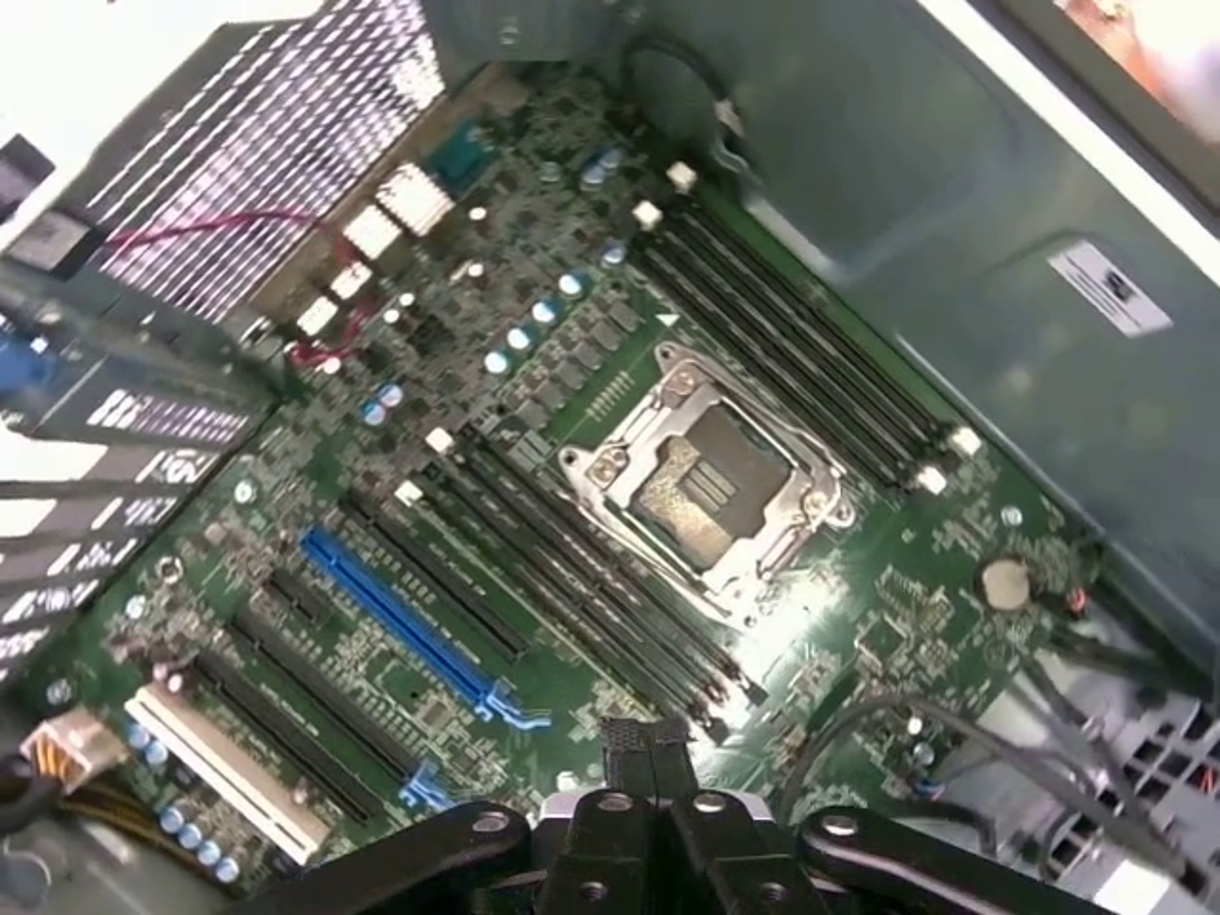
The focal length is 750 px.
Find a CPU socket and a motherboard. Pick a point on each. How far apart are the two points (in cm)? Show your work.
CPU socket: pixel (706, 485), depth ≈ 29.4 cm
Motherboard: pixel (607, 471), depth ≈ 28.8 cm
Difference in the image plane ≈ 3.9 cm
Depth difference = 29.4 − 28.8 = 0.6 cm
Distance = √(difference in the image plane² + depth difference²) = √(3.9² + 0.6²) = 3.9 cm
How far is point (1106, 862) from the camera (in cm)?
22.3
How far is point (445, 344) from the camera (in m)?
0.291
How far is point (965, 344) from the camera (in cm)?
26.5
